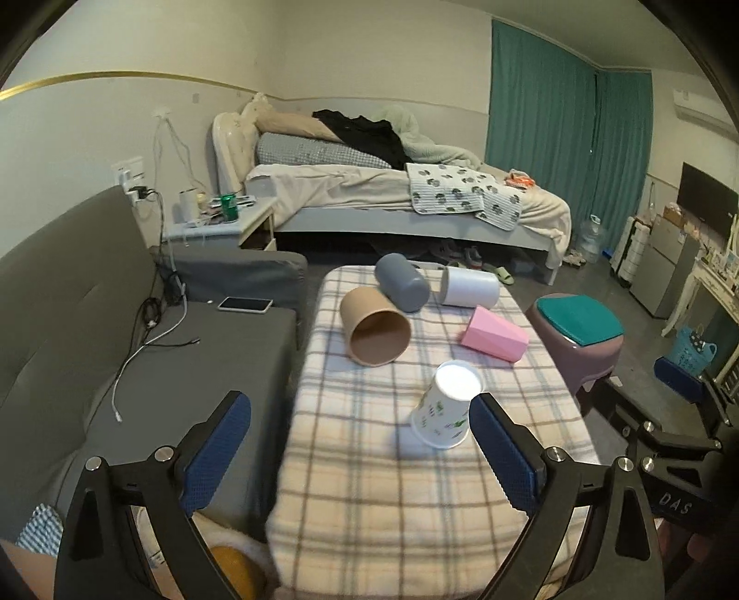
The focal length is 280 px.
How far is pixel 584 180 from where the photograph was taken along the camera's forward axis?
244.4 cm

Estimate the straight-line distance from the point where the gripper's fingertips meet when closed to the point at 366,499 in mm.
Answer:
182

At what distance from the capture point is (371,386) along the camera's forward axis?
363 millimetres

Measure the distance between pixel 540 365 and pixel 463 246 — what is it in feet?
5.09

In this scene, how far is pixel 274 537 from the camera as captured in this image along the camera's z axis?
0.651ft

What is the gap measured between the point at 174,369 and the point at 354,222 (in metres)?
1.16

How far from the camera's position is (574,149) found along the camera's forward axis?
7.387 feet

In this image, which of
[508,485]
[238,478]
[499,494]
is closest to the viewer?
[508,485]

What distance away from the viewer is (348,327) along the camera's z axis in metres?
0.36

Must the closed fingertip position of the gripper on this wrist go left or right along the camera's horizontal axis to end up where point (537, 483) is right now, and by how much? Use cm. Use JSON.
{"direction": "right", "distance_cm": 5.0}

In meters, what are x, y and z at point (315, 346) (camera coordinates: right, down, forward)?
(-0.064, 0.045, 0.419)

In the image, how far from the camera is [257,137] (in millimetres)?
1468

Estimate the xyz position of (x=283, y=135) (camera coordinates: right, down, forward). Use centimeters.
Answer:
(-46.3, -112.7, 146.8)

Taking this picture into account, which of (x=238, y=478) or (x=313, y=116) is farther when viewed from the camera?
(x=313, y=116)

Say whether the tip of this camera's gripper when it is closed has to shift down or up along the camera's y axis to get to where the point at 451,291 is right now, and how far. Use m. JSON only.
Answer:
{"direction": "up", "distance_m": 0.078}

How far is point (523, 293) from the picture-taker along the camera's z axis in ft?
5.11

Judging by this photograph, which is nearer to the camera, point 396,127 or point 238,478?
point 238,478

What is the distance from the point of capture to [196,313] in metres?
0.79

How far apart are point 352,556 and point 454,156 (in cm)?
197.7

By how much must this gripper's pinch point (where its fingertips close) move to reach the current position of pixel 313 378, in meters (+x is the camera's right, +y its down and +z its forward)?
(-0.059, 0.048, 0.238)

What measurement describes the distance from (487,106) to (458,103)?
328 mm

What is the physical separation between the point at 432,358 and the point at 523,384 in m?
0.15

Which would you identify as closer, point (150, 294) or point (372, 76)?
point (150, 294)

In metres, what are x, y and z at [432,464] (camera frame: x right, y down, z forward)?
(0.080, 0.161, 0.271)

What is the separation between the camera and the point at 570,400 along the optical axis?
0.33 metres

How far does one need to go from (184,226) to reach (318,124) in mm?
1039

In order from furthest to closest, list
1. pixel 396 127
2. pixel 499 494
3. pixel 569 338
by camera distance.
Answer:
pixel 396 127 → pixel 569 338 → pixel 499 494
